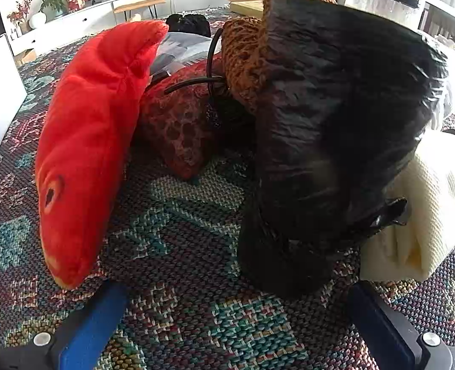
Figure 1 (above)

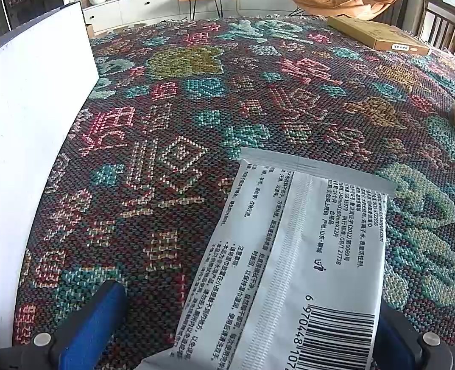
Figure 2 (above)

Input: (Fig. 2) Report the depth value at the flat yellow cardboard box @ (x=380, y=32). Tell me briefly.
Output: Approximately 13.6 inches.
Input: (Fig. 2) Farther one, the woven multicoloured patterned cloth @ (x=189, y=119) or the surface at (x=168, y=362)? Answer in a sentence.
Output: The woven multicoloured patterned cloth @ (x=189, y=119), it's more distant.
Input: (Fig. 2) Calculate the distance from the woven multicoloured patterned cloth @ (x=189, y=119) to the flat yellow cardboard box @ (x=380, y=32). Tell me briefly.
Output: roughly 15.9 inches
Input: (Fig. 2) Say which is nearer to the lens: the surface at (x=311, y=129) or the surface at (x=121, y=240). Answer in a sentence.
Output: The surface at (x=121, y=240) is closer to the camera.
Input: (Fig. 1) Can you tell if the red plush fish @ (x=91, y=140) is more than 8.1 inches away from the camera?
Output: No
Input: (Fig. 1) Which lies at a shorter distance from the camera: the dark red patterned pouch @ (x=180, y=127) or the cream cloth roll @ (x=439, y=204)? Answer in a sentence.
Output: That's the cream cloth roll.
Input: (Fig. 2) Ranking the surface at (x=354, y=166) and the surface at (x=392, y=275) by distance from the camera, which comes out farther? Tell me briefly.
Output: Probably the surface at (x=354, y=166).
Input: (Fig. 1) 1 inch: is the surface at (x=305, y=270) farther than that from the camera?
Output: Yes
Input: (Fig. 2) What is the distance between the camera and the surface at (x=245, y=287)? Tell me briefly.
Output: Around 3.4 inches.
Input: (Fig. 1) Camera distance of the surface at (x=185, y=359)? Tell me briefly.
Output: Maybe 3.4 inches.
